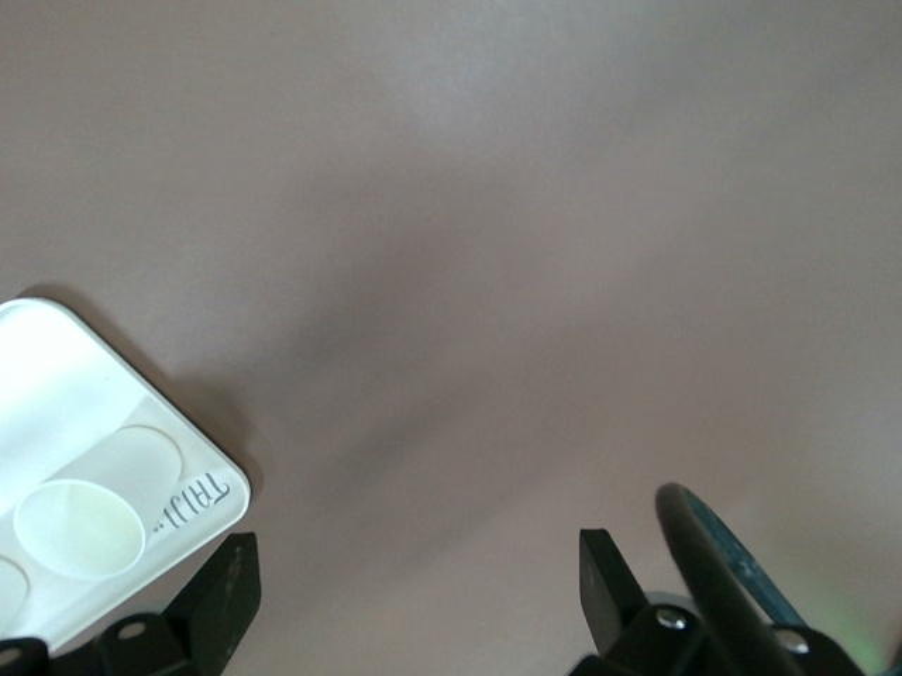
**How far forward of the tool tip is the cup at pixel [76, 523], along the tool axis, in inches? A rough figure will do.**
8 in

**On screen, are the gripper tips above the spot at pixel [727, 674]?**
yes

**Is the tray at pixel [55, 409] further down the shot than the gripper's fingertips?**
no

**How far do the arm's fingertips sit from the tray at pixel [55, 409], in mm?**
359 mm

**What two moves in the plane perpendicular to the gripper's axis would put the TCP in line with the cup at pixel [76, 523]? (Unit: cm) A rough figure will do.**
24 cm left, 9 cm down

